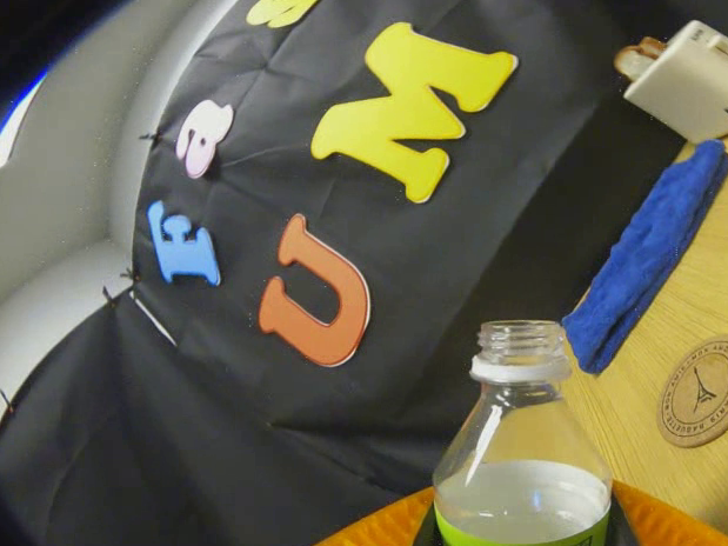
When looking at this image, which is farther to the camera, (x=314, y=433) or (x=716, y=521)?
(x=314, y=433)

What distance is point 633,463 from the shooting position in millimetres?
167

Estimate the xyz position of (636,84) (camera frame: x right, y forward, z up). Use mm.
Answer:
(329, 367, 330)

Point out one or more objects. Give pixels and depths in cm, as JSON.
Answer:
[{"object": "round cork coaster", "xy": [707, 391], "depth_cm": 13.8}]

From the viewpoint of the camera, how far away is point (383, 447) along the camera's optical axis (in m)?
0.79

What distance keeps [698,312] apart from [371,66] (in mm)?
691

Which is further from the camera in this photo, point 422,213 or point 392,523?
point 422,213

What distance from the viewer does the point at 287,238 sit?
2.601 feet

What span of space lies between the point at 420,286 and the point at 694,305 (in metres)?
0.47

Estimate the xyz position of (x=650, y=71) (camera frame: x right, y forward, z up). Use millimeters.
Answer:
(309, 314, 322)

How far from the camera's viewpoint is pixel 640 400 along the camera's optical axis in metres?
0.21

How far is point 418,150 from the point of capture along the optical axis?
61.1 cm

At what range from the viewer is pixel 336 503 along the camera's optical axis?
0.71m

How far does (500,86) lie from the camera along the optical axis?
0.53 metres

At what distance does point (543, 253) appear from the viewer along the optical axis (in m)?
0.55

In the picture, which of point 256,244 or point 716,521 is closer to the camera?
point 716,521

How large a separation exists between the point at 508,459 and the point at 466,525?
0.03 m

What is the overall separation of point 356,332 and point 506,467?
65.8cm
